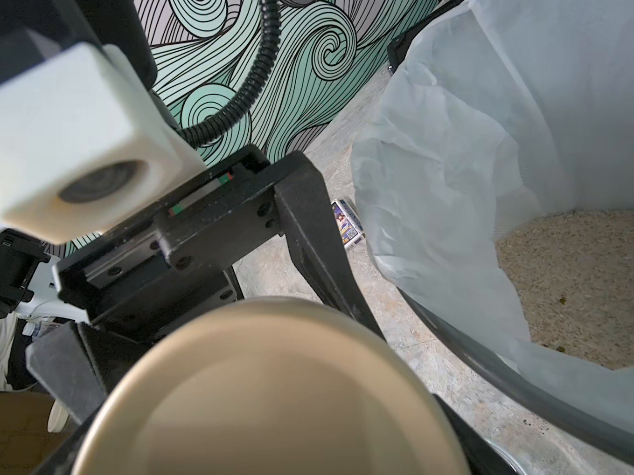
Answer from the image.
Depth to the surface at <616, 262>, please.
34.7 cm
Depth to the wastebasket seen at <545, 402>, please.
12.3 cm
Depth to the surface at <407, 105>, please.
21.5 cm
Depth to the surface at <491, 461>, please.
7.4 cm
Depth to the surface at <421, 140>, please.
21.4 cm
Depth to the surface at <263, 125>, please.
71.6 cm
